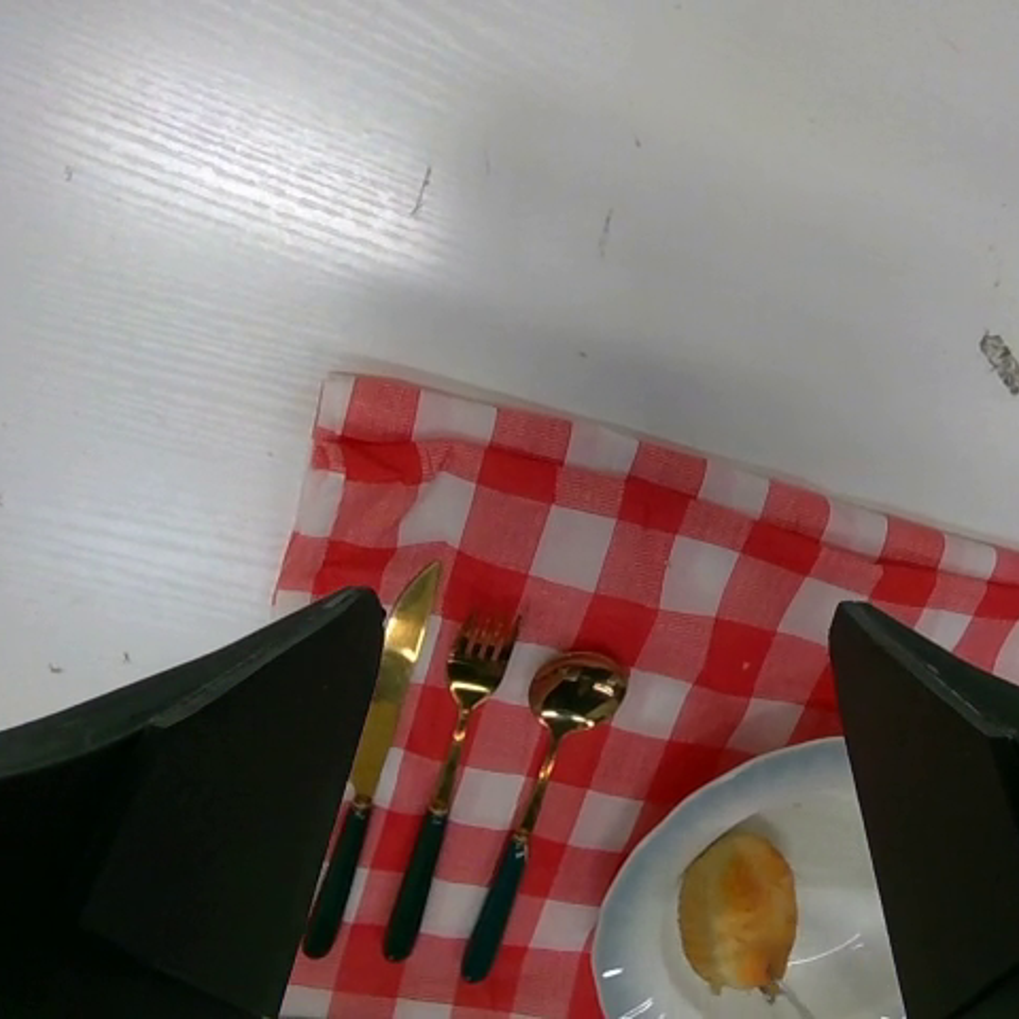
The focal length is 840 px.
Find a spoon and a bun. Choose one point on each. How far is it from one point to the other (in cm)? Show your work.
Spoon: pixel (540, 775), depth ≈ 36.5 cm
Bun: pixel (737, 909), depth ≈ 35.7 cm
Difference across the image ≈ 10.2 cm
Depth difference = 36.5 - 35.7 = 0.8 cm
Total distance = √(difference across the image² + depth difference²) = √(10.2² + 0.8²) = 10.2 cm
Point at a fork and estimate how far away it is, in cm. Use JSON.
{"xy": [448, 786], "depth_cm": 35.9}
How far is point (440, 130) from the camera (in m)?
0.280
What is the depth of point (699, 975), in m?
0.373
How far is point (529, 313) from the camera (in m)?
0.305
